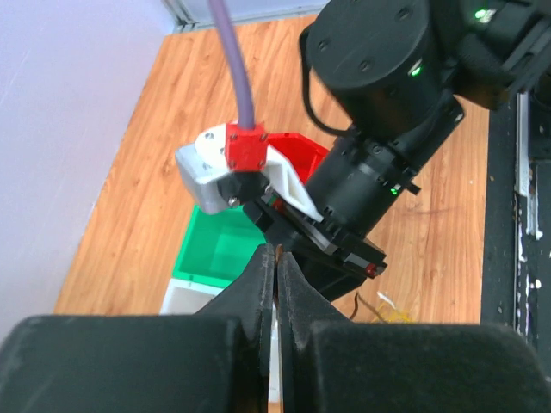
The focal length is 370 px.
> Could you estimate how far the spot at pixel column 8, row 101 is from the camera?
Its depth is about 60.2 centimeters.
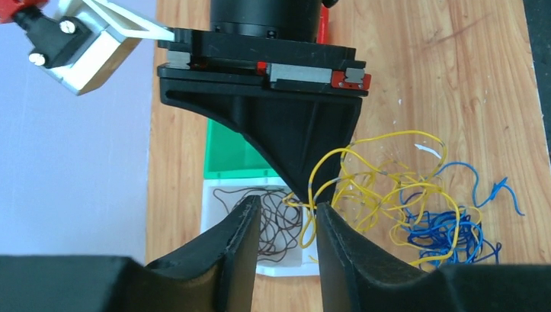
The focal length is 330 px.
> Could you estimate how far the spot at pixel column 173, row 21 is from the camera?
Its depth is about 76.6 centimeters.
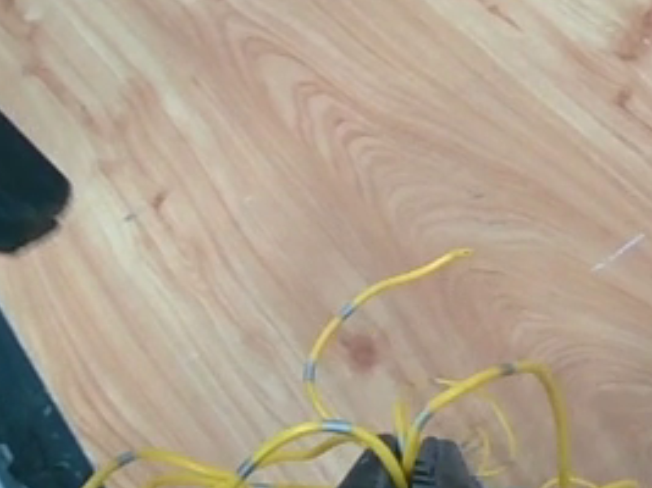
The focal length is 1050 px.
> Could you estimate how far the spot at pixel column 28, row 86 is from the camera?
Its depth is about 55.4 centimeters.
